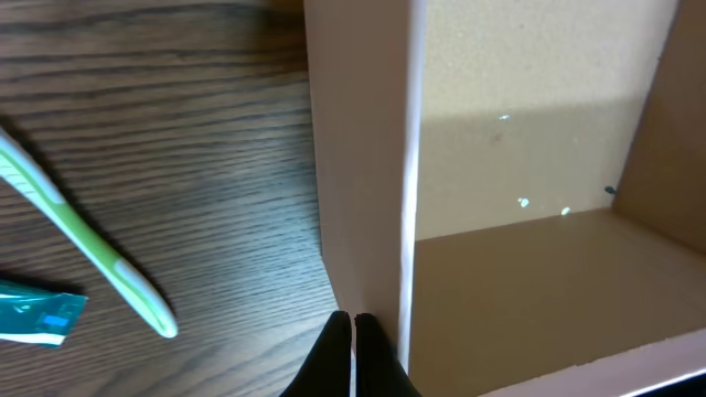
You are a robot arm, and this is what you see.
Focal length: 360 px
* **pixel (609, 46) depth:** 17.4 centimeters
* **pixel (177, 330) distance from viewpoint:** 18.2 centimeters
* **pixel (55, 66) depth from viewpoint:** 12.4 centimeters
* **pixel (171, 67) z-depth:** 13.3 centimeters
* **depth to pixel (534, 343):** 13.2 centimeters
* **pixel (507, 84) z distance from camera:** 16.7 centimeters
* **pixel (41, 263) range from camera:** 15.1 centimeters
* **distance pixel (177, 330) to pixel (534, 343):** 16.6 centimeters
